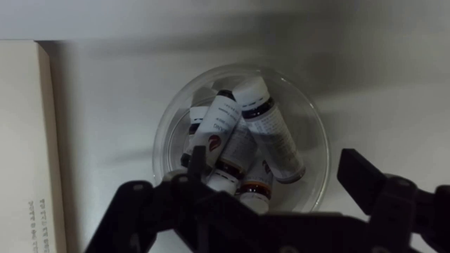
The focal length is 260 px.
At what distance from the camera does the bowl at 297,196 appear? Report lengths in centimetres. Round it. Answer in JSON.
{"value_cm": 23}
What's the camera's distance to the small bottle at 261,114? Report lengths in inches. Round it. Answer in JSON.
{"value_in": 7}
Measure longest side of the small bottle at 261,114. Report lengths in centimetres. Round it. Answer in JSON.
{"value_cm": 8}
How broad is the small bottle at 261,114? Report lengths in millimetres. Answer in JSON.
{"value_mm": 24}
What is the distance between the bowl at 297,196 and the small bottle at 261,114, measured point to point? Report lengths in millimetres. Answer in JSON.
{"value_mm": 103}
